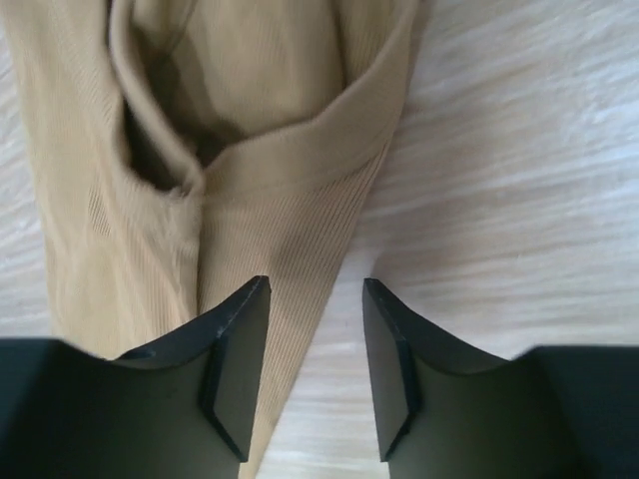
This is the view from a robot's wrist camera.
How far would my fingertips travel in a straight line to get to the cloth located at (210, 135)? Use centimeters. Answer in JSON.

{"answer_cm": 6.8}

